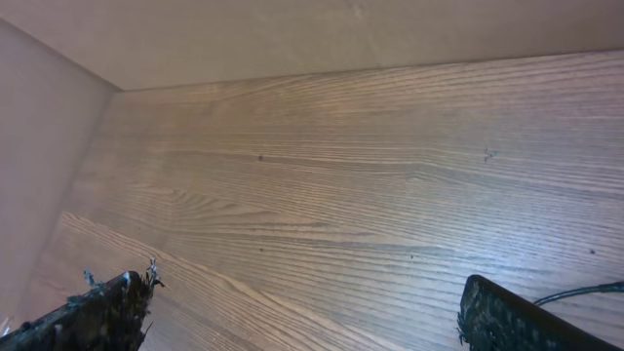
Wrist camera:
So how far away from us is point column 150, row 172 in this picture?
73.1 cm.
Give me the depth of point column 364, row 82.
50.9 cm.
Let me know the depth of point column 416, row 204.
40.3 cm.
Any idea how far point column 246, row 206 is from point column 131, row 194?
36.7 cm.
Which of point column 322, row 224 and point column 543, row 296 is at the front, depth-wise?
Point column 543, row 296.
Can you tell how far point column 131, row 194 is from the camera?
74.2 cm.
Judging from the image, how far is point column 322, row 224 from point column 364, row 82?
23.6 cm.
Measure the straight-line distance from point column 543, row 296 to point column 150, row 172.
74.3 cm.
